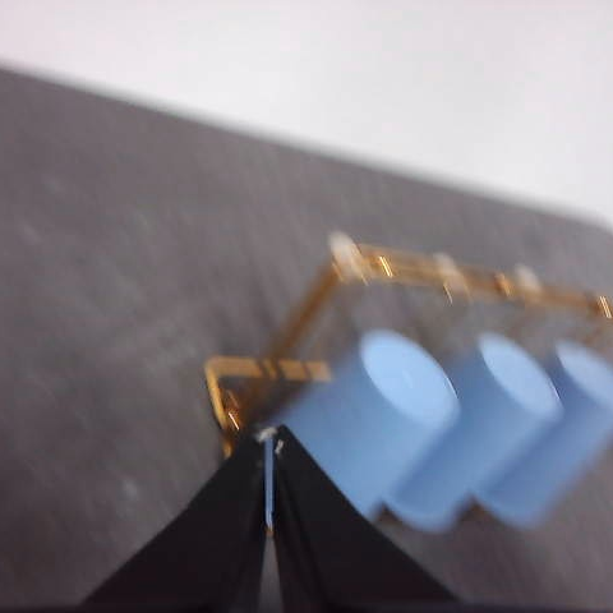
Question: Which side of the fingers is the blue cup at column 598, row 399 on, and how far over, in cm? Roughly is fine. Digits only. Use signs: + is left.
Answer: -20

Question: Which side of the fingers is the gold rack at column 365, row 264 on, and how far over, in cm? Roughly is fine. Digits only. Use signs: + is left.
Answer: -5

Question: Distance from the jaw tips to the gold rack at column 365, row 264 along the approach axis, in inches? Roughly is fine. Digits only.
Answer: 8

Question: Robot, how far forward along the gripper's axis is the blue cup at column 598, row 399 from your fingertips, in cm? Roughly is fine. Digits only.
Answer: 21

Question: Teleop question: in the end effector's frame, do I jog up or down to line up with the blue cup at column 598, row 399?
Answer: down

